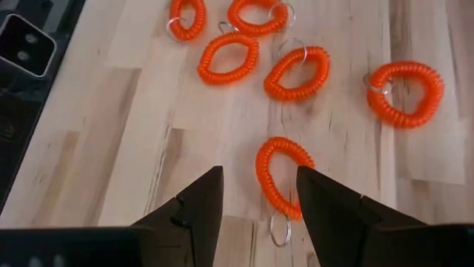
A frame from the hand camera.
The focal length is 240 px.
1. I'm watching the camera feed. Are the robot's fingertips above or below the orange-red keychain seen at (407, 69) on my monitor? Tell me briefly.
The robot's fingertips appear below the orange-red keychain seen at (407, 69) in the 2D image.
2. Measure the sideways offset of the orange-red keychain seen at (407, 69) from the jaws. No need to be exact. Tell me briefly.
Roughly 118 millimetres to the right.
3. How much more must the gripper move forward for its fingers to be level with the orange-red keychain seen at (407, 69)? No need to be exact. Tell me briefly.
Around 95 millimetres forward.
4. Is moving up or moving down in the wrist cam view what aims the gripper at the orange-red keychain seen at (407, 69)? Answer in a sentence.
The gripper should go up.
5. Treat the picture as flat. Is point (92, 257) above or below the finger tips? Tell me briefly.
In the picture, point (92, 257) is below the finger tips.
